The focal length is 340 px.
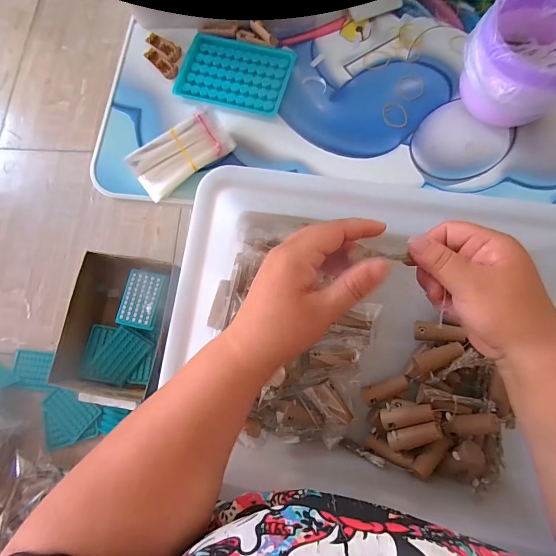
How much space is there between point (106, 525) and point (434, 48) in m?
0.567

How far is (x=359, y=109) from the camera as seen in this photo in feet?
1.313

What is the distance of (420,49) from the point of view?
412 millimetres

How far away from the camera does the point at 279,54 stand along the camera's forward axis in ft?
1.361

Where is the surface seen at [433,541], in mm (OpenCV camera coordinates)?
(95, 160, 204)

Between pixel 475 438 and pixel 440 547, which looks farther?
pixel 475 438

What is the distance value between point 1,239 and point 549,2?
1.292m

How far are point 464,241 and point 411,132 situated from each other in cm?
19.7

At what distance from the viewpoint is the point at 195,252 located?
12.03 inches

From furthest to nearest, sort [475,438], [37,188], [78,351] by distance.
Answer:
[37,188] → [78,351] → [475,438]

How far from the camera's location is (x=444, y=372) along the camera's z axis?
343 mm

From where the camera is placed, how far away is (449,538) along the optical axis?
0.208m

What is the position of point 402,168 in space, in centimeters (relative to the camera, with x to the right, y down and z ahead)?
(14.0, -12.3, 37.5)

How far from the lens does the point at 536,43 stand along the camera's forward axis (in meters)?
0.358

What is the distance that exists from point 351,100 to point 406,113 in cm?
6.6

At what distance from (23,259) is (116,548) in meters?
0.999

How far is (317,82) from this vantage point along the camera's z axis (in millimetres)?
407

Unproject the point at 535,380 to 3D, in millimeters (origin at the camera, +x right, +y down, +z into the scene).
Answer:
(172, 69, 224)

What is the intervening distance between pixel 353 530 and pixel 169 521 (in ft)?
0.405

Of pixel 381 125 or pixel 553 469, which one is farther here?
pixel 381 125

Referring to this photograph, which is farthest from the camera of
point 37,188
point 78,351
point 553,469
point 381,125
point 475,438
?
point 37,188

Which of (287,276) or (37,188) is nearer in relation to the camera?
(287,276)

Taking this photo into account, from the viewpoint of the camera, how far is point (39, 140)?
3.539ft
